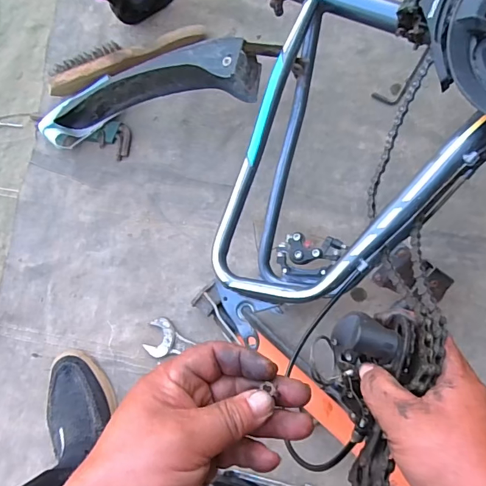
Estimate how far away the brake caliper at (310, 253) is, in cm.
56.2
